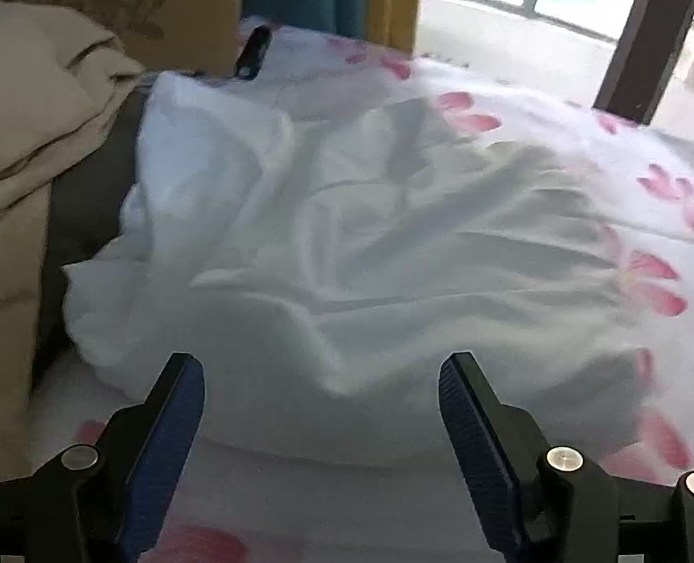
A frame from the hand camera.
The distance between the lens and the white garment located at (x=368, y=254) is 0.188 m.
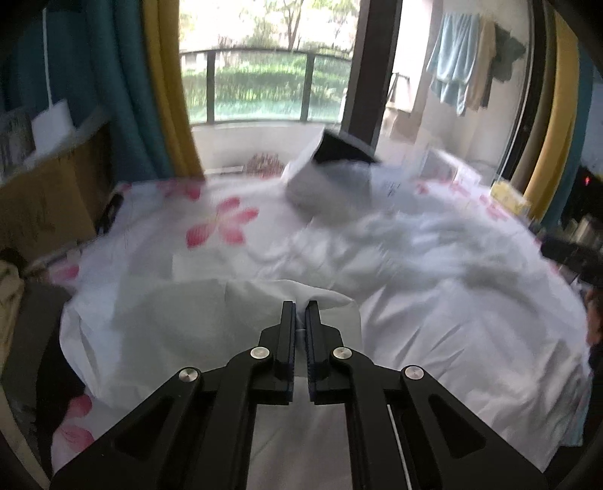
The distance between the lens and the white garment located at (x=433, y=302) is 0.217 m.
